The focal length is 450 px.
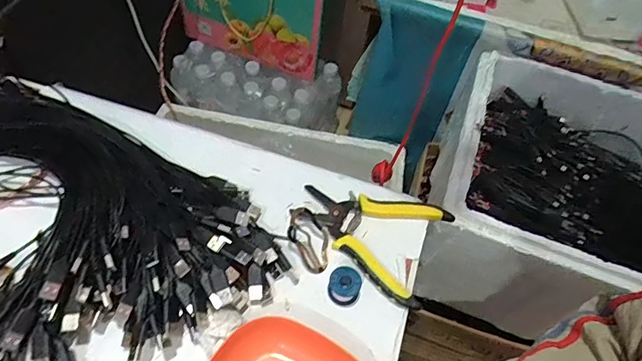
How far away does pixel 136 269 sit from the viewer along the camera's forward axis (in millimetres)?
411

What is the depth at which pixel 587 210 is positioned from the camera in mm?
594

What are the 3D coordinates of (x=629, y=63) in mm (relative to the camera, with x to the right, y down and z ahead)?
(447, -169, 652)

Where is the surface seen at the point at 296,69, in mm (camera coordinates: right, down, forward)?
(-53, -241, 973)

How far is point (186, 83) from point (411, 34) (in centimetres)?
54.5

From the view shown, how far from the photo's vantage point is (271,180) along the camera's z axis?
50.0cm

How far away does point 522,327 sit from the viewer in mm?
653

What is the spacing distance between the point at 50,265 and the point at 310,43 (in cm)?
67.6

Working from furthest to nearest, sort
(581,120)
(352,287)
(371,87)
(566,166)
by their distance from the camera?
(371,87), (581,120), (566,166), (352,287)

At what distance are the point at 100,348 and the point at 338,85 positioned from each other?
78.5 cm

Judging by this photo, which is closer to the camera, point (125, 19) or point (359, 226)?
point (359, 226)

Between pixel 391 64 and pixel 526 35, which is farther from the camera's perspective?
pixel 391 64

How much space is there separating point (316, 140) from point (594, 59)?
19.24 inches

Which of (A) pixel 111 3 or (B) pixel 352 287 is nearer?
(B) pixel 352 287

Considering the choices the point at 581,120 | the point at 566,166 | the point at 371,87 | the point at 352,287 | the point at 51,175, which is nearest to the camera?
the point at 352,287

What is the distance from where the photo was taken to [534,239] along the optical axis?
508 millimetres

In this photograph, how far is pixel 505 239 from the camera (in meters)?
0.51

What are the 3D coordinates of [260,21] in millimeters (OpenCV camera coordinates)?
(-123, -320, 908)

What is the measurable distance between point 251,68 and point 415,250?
0.68 metres

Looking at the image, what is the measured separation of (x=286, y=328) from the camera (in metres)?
0.39

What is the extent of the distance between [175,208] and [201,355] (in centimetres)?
13.8

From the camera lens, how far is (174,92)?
0.93m

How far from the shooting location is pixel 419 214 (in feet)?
1.58
